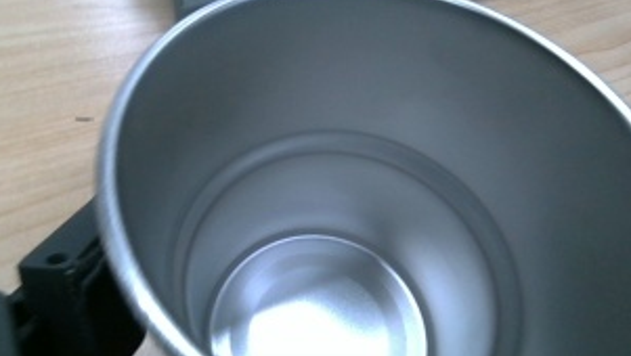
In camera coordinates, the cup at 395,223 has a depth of 12 cm.
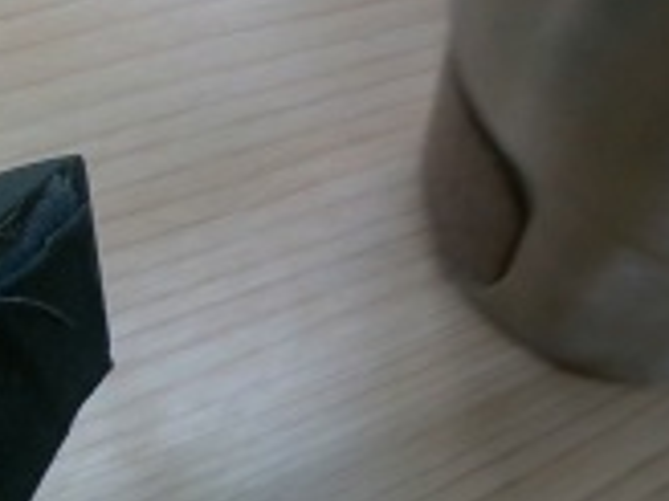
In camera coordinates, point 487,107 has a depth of 11 cm.
